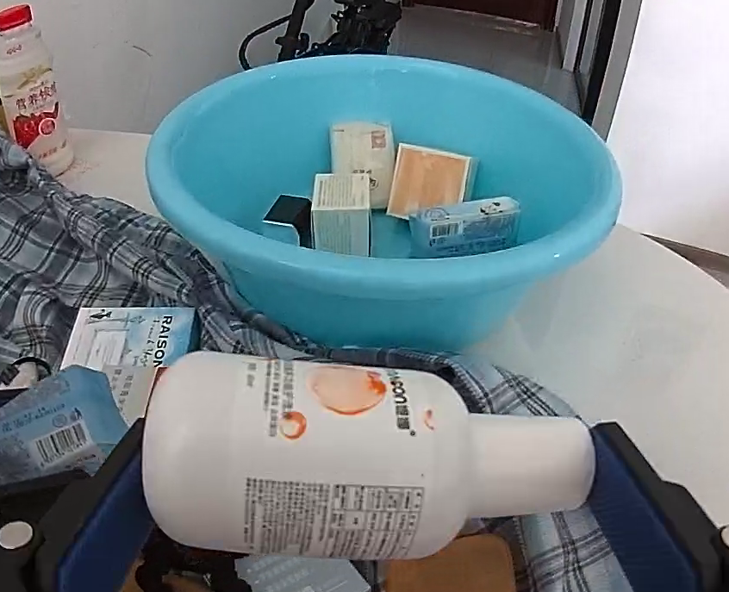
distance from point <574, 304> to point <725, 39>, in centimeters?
Approx. 129.1 cm

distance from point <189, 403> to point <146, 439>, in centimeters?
Approx. 1.1 cm

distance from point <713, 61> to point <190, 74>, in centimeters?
Approx. 154.2 cm

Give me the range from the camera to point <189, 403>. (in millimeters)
Approx. 93 mm

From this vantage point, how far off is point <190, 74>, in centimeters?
Approx. 145.3 cm

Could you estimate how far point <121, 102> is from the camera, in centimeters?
Approx. 119.4 cm

